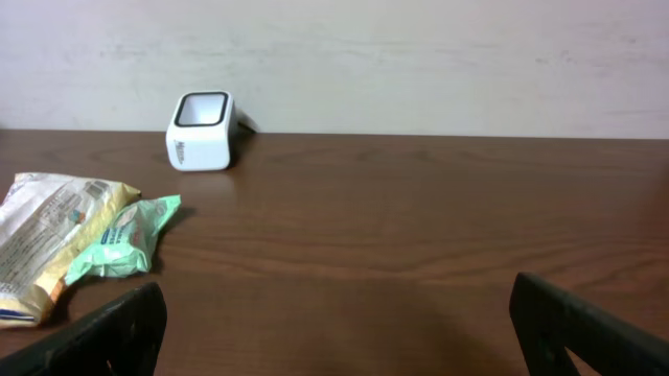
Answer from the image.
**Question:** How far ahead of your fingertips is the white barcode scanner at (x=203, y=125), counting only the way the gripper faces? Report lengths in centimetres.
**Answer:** 39.8

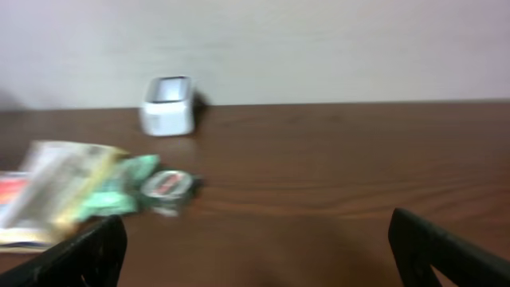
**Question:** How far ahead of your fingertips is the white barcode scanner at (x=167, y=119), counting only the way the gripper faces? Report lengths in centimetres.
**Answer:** 38.7

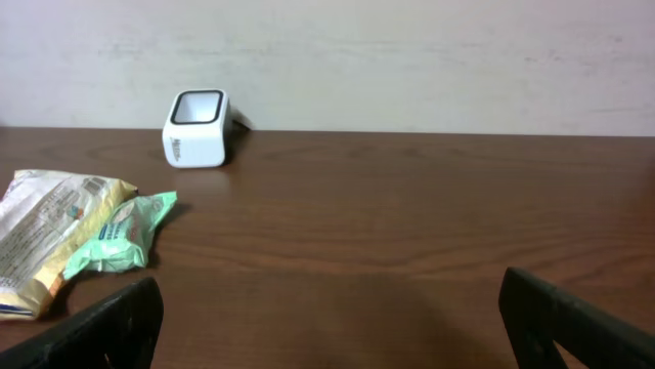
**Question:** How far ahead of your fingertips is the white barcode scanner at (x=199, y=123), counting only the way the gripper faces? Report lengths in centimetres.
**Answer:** 39.7

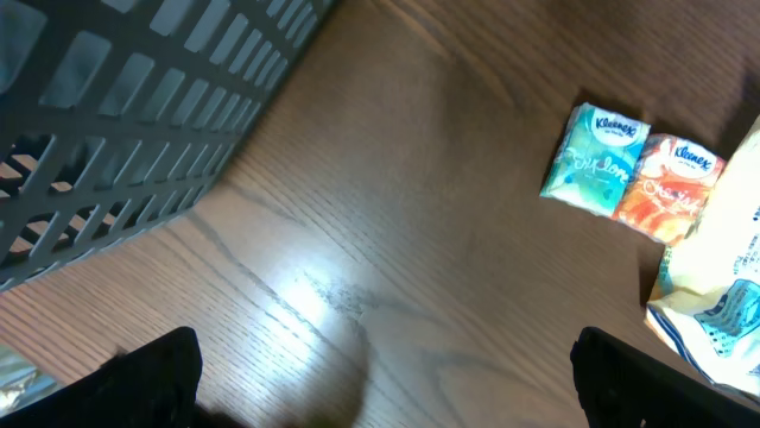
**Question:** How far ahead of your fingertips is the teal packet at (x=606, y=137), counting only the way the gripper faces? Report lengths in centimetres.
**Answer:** 20.7

